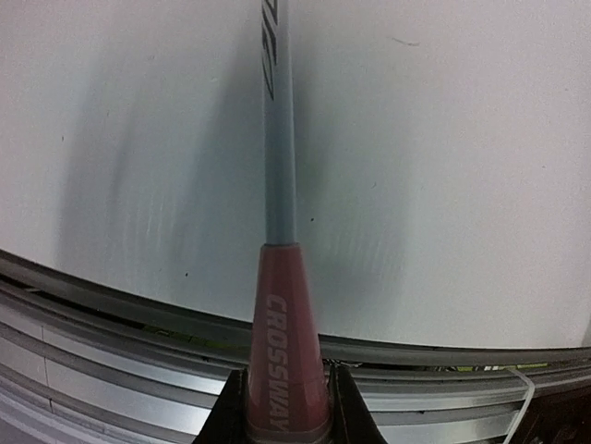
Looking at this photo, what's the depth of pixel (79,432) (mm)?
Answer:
125 mm
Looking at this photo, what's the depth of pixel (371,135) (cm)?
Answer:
13.8 cm
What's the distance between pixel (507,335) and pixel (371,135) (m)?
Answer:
0.146 m
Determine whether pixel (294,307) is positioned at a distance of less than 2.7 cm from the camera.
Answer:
Nope
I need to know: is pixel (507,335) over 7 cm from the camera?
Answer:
Yep
